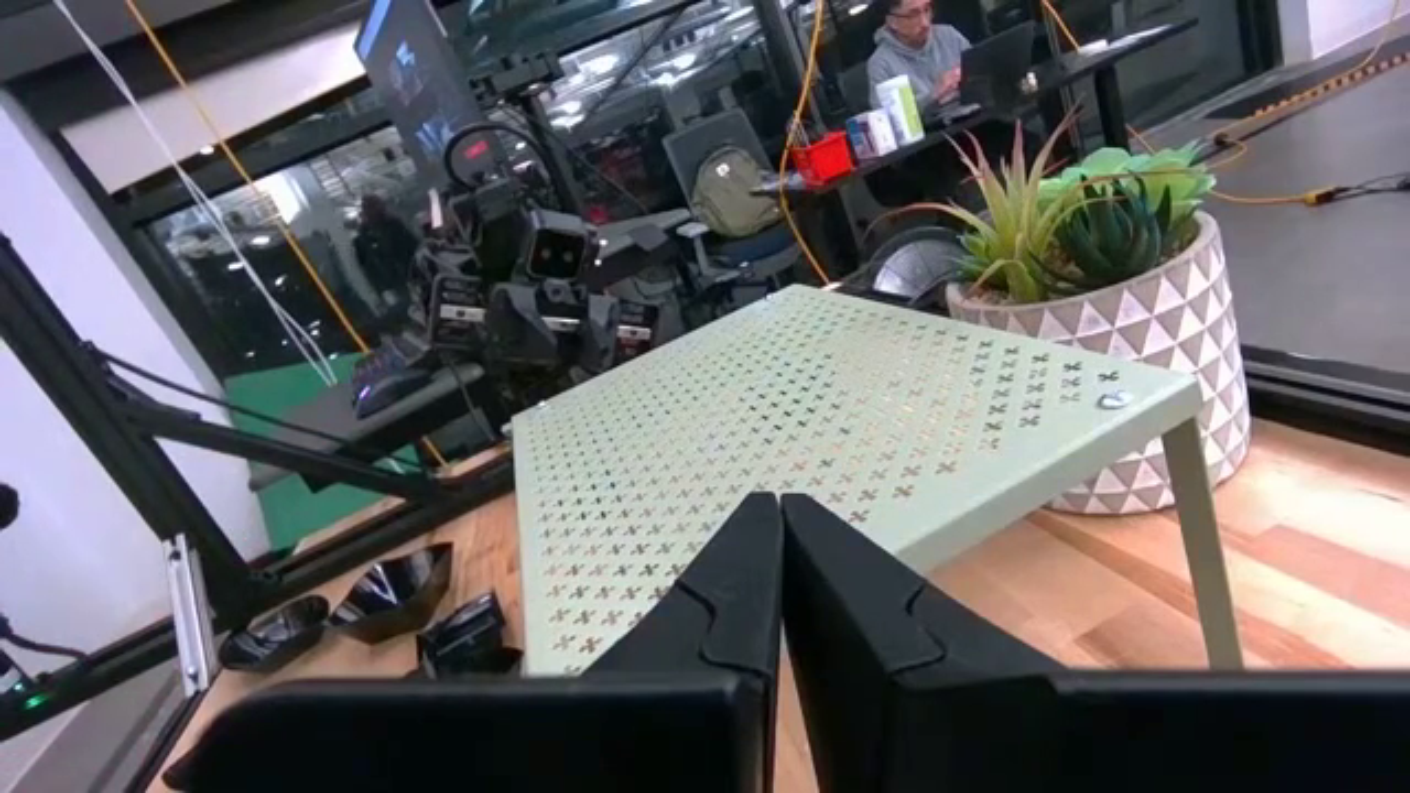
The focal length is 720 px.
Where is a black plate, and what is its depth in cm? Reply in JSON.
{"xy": [384, 609], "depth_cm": 57.0}
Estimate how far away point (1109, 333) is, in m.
0.325
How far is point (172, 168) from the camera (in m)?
3.290
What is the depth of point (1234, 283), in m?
2.373
